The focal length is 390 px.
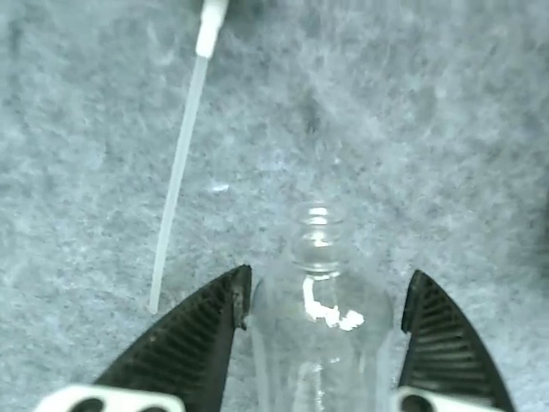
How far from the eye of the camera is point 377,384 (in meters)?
0.137

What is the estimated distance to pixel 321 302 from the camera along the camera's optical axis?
0.410 ft

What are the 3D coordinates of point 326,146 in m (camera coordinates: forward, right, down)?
(0.115, 0.012, -0.018)

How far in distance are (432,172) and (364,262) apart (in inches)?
1.38

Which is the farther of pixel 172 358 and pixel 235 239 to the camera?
pixel 235 239

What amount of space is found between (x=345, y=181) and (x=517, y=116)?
0.169ft

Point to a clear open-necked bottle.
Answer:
[319, 330]

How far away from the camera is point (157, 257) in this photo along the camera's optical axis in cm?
13.1

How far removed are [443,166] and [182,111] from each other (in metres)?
0.079

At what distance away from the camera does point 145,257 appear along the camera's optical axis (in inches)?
5.16

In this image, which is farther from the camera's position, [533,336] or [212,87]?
[533,336]

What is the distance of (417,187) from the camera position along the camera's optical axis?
119 mm

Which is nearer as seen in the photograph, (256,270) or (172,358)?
(172,358)

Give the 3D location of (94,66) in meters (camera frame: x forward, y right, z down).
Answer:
(0.108, -0.053, -0.039)

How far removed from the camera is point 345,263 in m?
0.123

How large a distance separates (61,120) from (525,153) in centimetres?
13.7

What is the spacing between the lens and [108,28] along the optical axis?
4.10 inches

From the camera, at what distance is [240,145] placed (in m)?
0.116
